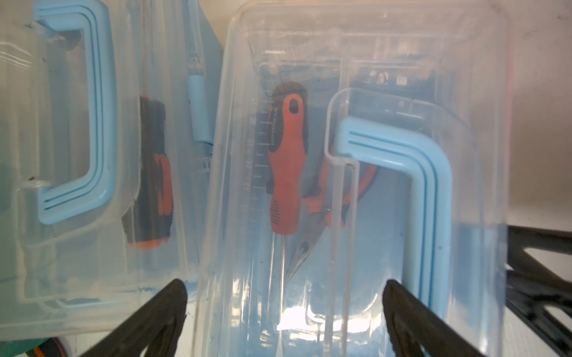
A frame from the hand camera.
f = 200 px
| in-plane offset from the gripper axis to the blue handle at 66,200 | Left by 0.122 m / up by 0.027 m. |
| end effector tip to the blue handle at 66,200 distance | 0.129 m. |
